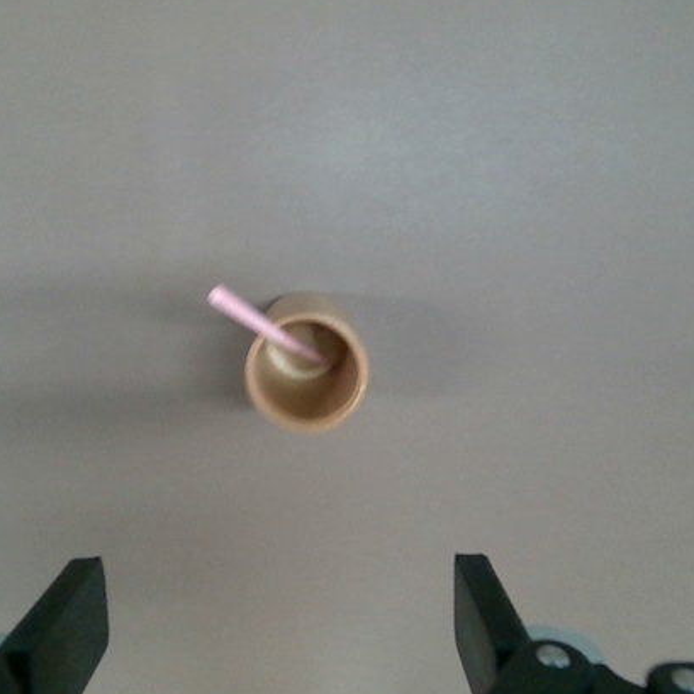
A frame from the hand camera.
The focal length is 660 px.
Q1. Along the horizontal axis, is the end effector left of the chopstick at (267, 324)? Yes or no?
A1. no

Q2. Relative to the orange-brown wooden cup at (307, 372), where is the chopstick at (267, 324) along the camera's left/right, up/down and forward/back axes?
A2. 0.022 metres left / 0.038 metres up / 0.142 metres back

